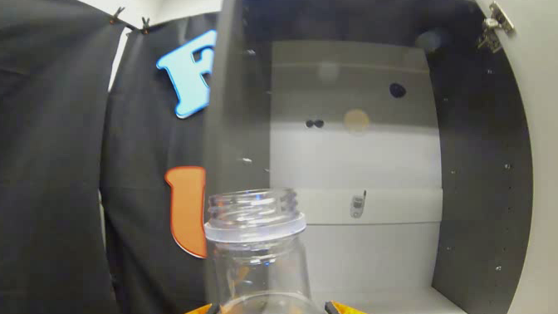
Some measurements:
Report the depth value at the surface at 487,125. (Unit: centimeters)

Approximately 29.1 centimeters

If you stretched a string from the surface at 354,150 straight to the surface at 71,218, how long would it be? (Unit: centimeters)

Approximately 78.5 centimeters

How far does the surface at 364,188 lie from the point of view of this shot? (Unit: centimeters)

Approximately 44.6 centimeters

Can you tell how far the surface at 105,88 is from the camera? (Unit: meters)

Approximately 0.733 meters

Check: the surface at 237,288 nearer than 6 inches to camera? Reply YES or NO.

YES

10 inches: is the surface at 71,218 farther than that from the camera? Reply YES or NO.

YES

